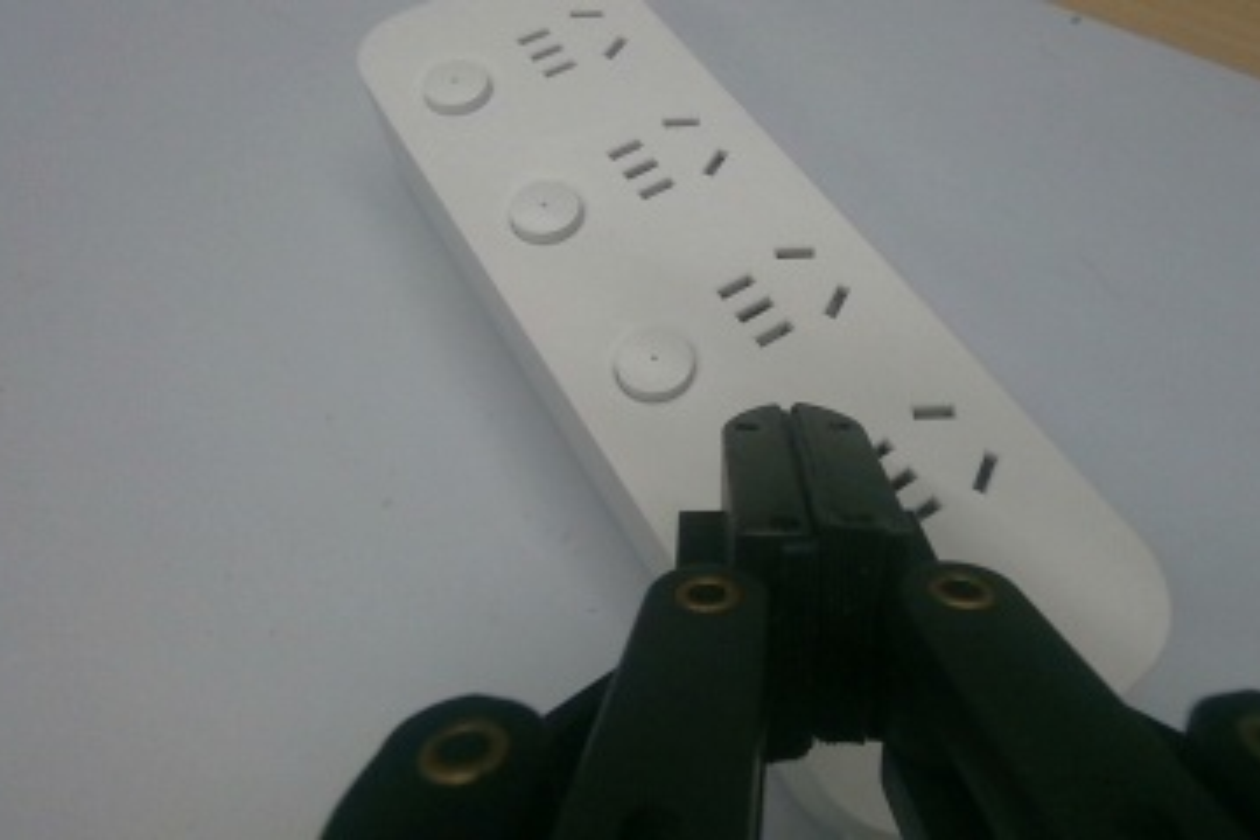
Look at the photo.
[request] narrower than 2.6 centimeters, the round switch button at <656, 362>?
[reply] Yep.
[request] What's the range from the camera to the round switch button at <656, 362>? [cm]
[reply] 13.6 centimeters.
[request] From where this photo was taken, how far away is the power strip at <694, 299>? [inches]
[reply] 5.7 inches.
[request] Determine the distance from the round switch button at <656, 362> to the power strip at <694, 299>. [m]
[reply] 0.016 meters.
